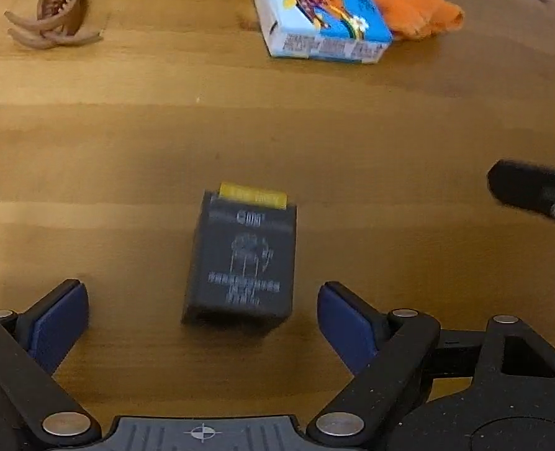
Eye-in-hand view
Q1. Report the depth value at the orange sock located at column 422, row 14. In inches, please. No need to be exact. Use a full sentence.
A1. From where the picture was taken, the orange sock located at column 422, row 14 is about 10in away.

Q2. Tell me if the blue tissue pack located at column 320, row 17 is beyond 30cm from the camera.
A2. no

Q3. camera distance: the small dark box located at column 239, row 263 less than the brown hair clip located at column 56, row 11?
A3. yes

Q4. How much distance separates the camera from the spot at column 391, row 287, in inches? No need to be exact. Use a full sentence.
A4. In this image, the depth of the spot at column 391, row 287 is roughly 8in.

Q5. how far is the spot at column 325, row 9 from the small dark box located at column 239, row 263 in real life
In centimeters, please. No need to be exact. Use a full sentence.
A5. In the real scene, the small dark box located at column 239, row 263 and the spot at column 325, row 9 are separated by 15cm, point to point.

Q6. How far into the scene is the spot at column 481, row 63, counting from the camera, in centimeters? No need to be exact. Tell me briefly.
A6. The depth of the spot at column 481, row 63 is 28cm.

